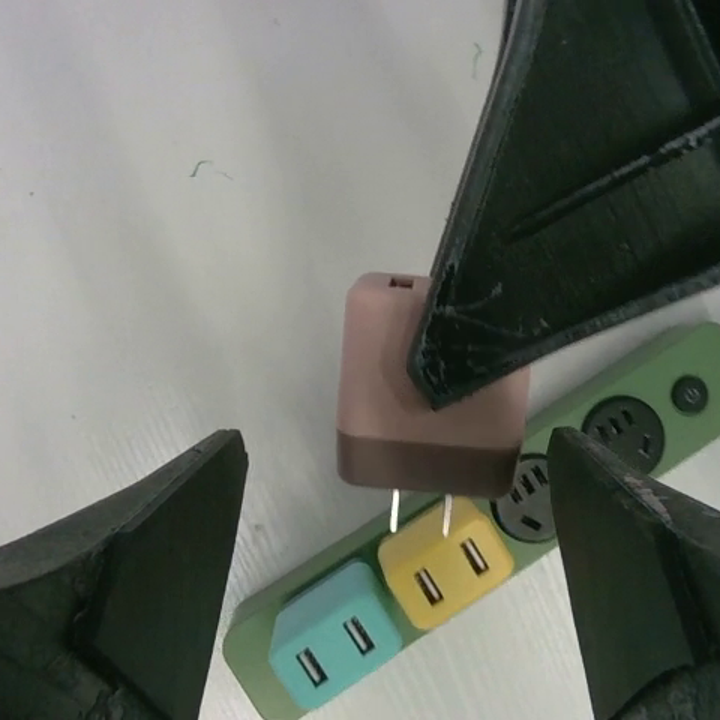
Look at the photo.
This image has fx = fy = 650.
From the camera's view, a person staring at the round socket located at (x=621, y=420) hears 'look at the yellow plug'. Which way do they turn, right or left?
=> left
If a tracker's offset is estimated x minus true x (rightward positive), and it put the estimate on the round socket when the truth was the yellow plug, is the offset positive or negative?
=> positive
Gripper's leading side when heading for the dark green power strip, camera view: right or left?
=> right
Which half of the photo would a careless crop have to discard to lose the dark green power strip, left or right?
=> right
